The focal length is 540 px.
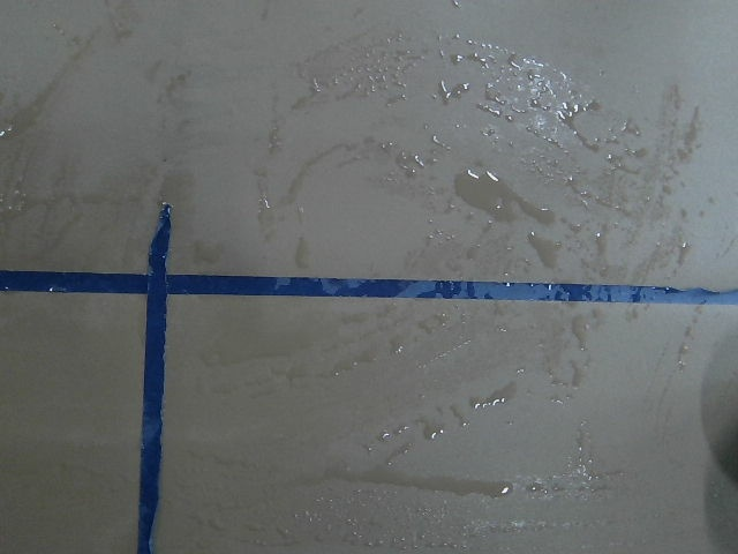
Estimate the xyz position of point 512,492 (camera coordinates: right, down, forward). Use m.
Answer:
(0.080, 0.119, 0.302)

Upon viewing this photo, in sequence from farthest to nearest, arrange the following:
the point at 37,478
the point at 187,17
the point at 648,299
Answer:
the point at 648,299 > the point at 187,17 > the point at 37,478

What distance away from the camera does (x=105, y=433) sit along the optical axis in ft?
0.880

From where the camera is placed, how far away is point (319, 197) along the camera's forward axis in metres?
0.292

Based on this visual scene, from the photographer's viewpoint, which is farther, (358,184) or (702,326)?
(702,326)

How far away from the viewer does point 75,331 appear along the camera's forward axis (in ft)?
0.880

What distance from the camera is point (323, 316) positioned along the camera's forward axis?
28.9cm

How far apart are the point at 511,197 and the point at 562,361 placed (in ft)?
0.326

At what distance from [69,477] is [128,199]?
142 millimetres

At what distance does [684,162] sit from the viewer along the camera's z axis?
1.084 feet

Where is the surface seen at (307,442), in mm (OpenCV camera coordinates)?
(-33, 86, 284)

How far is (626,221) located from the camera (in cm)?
32.2

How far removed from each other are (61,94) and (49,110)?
1.0 centimetres

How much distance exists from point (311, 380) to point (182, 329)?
0.072 meters

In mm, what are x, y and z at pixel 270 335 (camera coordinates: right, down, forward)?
(-52, 29, 284)

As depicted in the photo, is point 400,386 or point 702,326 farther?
point 702,326

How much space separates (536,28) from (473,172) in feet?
0.319

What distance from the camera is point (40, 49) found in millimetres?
272

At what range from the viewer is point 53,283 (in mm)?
267

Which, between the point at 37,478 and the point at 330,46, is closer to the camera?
the point at 37,478

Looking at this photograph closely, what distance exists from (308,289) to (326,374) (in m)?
0.047

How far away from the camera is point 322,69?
295mm

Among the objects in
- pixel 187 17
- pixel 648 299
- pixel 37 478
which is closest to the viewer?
pixel 37 478
